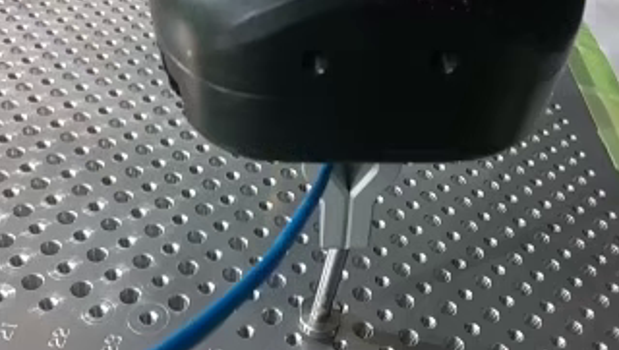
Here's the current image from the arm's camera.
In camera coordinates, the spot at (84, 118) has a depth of 336 millimetres.
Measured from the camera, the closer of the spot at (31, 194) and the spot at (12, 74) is the spot at (31, 194).
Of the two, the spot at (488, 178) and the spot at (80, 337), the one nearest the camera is the spot at (80, 337).
